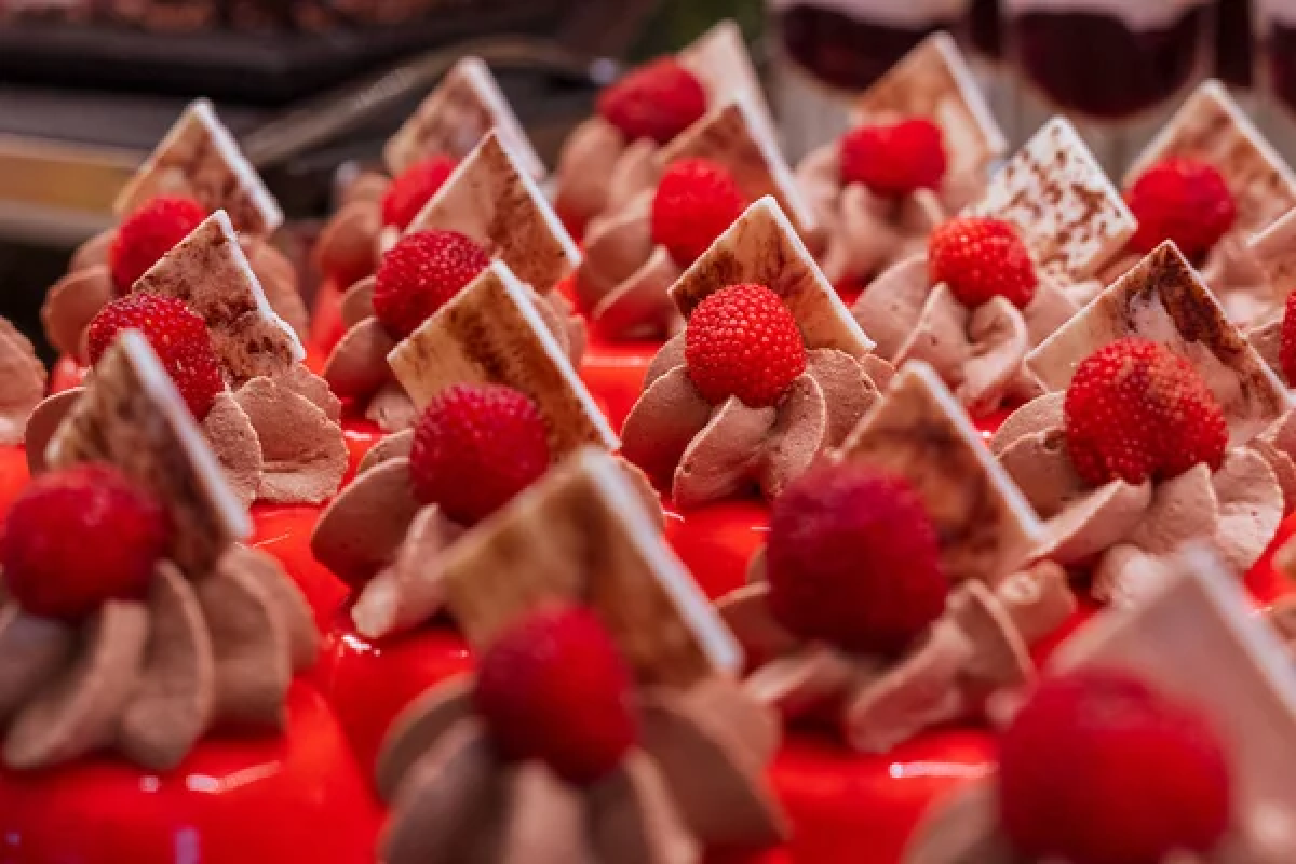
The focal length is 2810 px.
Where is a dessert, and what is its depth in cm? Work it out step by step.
Pixel: (441, 491)
Endpoints: (346, 733), (528, 288)
Apparent span = sqrt((528 - 346)**2 + (733 - 288)**2) = 481 px
True span ~ 6.7 cm
Distance = focal length * true span / apparent span = 2810 * 6.7 / 481 = 39.1 cm
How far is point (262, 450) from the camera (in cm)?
44.1
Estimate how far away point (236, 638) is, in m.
0.368
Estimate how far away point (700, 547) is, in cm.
42.4
